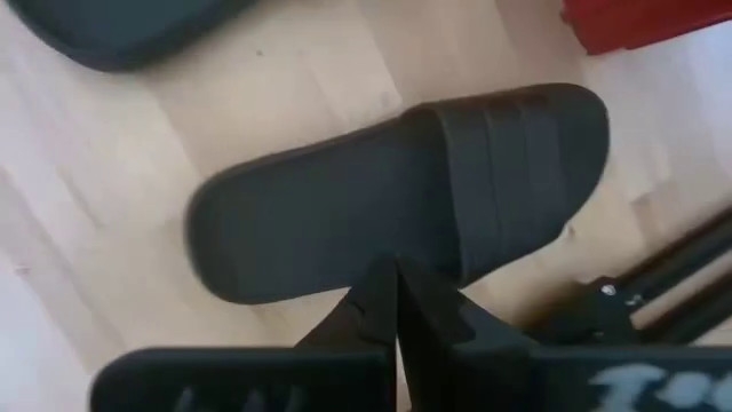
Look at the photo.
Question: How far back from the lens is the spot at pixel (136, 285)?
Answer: About 26.1 centimetres from the camera.

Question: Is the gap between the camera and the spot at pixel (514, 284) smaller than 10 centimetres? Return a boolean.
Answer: False

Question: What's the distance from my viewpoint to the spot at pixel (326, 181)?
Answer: 23.5 centimetres or so.

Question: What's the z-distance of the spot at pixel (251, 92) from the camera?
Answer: Its depth is about 25.9 centimetres.

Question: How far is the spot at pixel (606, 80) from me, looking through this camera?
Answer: Maybe 29.9 centimetres.

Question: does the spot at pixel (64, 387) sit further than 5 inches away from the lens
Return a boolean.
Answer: True

